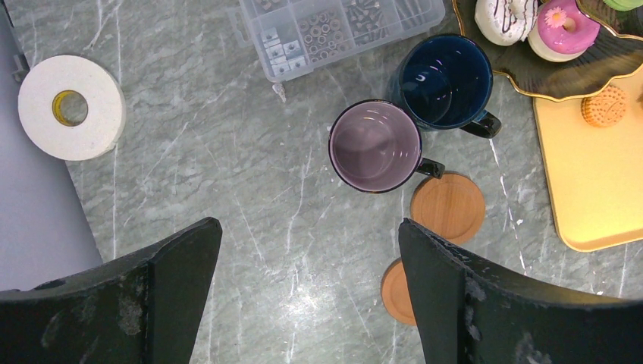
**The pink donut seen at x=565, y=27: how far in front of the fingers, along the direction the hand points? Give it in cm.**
27.6 cm

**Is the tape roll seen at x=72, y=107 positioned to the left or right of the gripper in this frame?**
left

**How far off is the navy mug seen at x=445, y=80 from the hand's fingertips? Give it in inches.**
12.0 in

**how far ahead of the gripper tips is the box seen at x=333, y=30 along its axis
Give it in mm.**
266 mm

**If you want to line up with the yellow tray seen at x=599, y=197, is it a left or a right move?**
right

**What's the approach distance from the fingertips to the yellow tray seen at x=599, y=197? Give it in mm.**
163 mm

